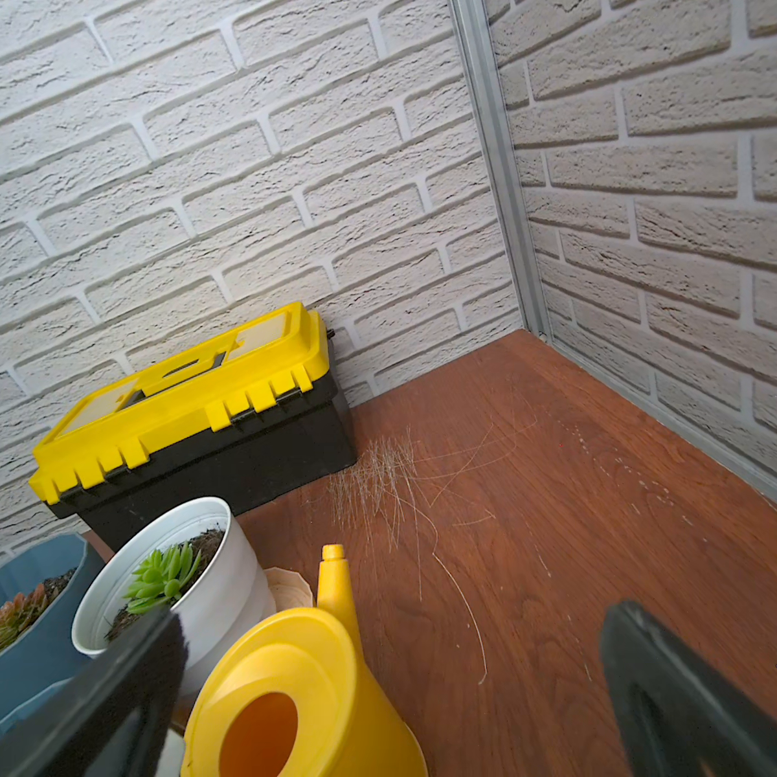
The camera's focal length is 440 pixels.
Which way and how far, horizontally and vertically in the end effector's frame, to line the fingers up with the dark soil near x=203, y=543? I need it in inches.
The in-plane displacement from the gripper axis to the dark soil near x=203, y=543 amounts to 6.8 inches left and 8.0 inches down.

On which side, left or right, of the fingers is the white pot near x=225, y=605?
Left for the white pot near x=225, y=605.

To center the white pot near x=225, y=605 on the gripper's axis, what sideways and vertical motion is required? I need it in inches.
Move the gripper 4.9 inches left and 7.3 inches down.

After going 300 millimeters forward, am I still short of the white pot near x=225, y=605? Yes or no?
No

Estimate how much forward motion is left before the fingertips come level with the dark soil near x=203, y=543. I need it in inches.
Roughly 8.7 inches.

